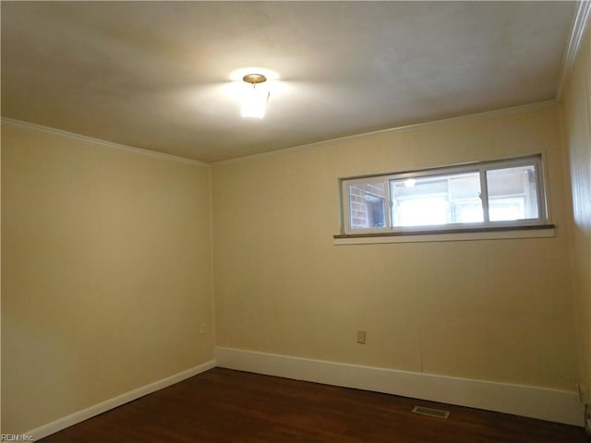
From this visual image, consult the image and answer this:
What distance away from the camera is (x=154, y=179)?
387 centimetres

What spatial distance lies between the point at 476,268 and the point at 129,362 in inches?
122

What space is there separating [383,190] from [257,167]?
144cm

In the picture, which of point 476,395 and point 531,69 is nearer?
point 531,69

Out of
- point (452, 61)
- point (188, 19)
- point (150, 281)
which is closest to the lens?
point (188, 19)

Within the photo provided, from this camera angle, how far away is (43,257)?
9.58ft

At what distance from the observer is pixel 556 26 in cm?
179

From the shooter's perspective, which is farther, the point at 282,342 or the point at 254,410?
the point at 282,342

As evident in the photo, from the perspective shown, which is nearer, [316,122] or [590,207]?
[590,207]

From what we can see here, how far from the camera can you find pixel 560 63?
2.18 metres

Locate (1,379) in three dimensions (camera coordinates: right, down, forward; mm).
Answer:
(-1996, 1075, 2619)

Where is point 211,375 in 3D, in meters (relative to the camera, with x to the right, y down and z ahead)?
(-0.89, 1.62, 4.07)

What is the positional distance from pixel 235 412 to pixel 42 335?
1.58 metres

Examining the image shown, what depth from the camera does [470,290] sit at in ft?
10.1

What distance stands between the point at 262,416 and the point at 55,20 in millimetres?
2863

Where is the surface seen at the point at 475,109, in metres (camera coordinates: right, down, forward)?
(1.37, -0.86, 2.94)

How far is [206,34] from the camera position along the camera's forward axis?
1.78 m

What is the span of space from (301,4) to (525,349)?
9.22ft

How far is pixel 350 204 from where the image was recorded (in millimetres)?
3717

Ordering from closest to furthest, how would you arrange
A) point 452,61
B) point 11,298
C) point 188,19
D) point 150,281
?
point 188,19
point 452,61
point 11,298
point 150,281

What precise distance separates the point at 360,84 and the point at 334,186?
4.68ft

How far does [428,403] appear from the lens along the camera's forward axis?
3.13m

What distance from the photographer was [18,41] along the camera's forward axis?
1.78 m
